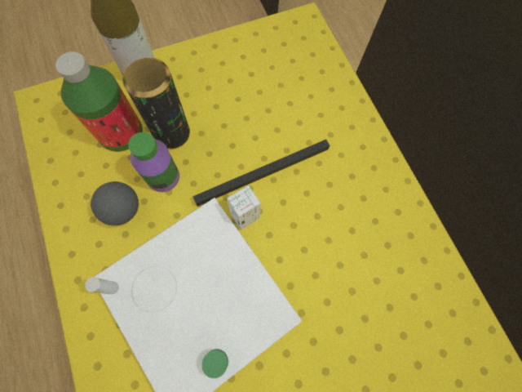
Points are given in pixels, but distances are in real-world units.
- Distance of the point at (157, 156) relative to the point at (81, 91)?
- roughly 107 mm
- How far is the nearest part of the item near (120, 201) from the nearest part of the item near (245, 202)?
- roughly 117 mm
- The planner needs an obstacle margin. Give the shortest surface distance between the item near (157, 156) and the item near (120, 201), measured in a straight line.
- roughly 18 mm
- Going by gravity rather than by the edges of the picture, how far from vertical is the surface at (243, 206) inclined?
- roughly 89 degrees
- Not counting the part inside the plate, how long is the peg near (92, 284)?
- roughly 55 mm
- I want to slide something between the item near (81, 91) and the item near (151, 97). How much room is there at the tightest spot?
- roughly 17 mm
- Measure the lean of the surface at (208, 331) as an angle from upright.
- roughly 90 degrees
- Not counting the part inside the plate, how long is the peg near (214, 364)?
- roughly 20 mm
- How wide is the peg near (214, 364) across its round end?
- roughly 28 mm
